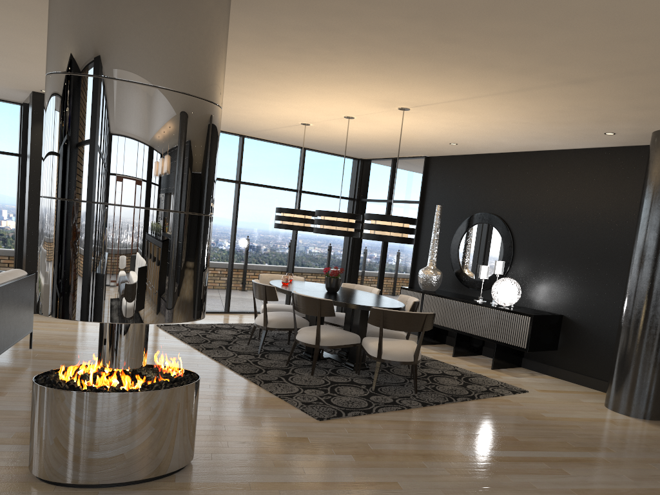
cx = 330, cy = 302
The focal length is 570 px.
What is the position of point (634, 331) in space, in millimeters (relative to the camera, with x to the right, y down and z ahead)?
(2935, 285, 5484)

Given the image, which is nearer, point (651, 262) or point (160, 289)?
point (160, 289)

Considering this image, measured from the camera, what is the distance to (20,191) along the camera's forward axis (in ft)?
26.1

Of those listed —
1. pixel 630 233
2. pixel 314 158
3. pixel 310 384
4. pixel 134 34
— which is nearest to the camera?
pixel 134 34

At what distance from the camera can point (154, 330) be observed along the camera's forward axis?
709 centimetres

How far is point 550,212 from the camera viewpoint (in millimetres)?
7000

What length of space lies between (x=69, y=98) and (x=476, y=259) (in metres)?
6.13

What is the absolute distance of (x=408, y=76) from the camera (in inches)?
177

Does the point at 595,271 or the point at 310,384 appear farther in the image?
the point at 595,271

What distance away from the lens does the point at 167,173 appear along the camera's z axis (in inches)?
114

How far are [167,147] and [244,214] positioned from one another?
19.8 ft

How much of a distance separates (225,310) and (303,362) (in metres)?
3.10

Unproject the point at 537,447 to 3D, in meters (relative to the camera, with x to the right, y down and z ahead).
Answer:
(1.59, 1.12, 4.36)

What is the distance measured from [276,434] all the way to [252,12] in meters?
2.77

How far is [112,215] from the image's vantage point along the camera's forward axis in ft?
9.18

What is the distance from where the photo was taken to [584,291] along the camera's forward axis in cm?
663

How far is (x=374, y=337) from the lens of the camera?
19.0 ft

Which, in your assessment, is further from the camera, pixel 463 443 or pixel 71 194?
pixel 463 443

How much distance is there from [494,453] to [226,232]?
19.0ft

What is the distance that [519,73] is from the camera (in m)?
4.10

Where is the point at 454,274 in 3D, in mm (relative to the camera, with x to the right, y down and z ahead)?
(1803, -402, 8225)

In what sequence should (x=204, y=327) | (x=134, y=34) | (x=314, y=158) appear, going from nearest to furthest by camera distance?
(x=134, y=34) → (x=204, y=327) → (x=314, y=158)

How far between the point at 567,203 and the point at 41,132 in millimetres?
6453
